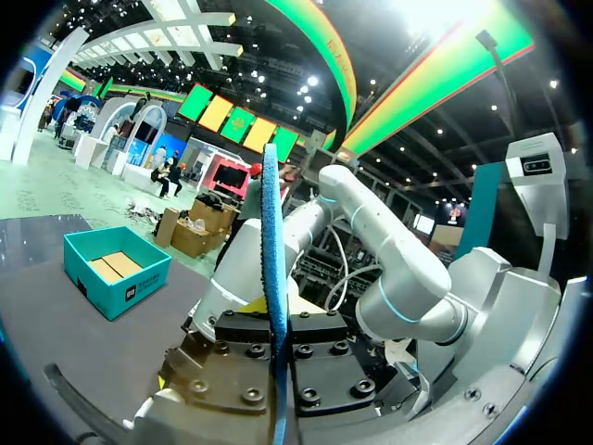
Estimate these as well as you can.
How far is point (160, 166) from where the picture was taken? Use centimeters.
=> 433.7 centimeters
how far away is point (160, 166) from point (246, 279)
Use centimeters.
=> 555.7 centimeters
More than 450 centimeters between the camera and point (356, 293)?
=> no
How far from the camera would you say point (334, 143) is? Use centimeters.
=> 610.4 centimeters
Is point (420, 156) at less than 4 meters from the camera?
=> no
